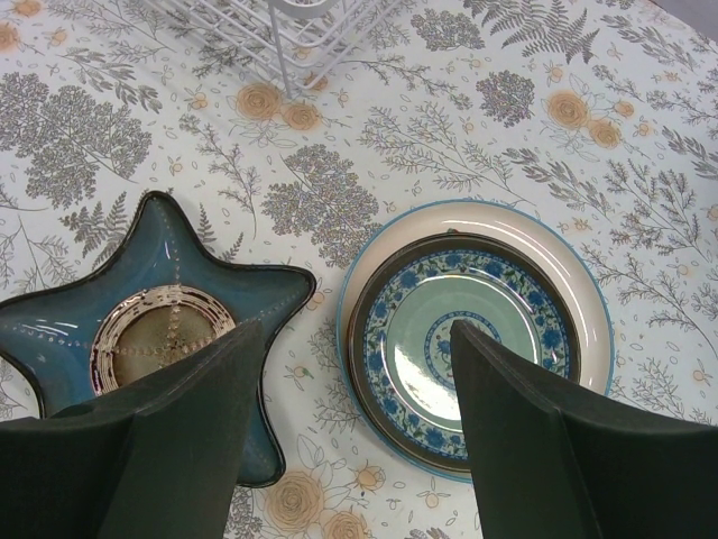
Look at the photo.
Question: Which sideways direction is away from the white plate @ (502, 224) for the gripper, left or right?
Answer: left

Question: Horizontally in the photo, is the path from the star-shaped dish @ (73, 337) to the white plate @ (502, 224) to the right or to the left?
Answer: right

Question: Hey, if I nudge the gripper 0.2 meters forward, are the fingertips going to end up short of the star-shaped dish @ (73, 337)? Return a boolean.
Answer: false

